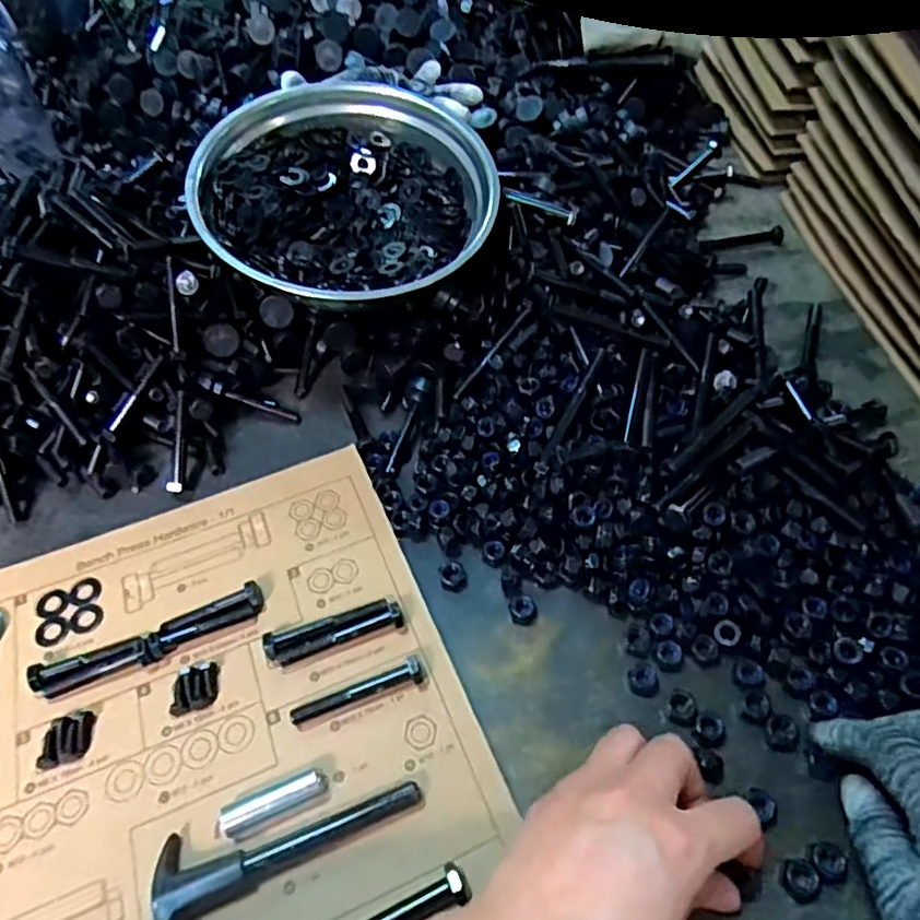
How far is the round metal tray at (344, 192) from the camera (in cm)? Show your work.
Opposite edges: (184, 192), (501, 192)
Actual size ≈ 23.9 cm
Size in pixels = 501 − 184 = 317 px
Focal length ≈ 680 px
Depth = focal length × actual size / size in pixels = 680 × 23.9 / 317 = 51.3 cm
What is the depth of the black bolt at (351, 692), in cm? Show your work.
Opposite edges: (292, 724), (423, 666)
Actual size ≈ 8.1 cm
Size in pixels = √((423 − 292)² + (724 − 666)²) = 143 px
Depth = focal length × actual size / size in pixels = 680 × 8.1 / 143 = 38.5 cm
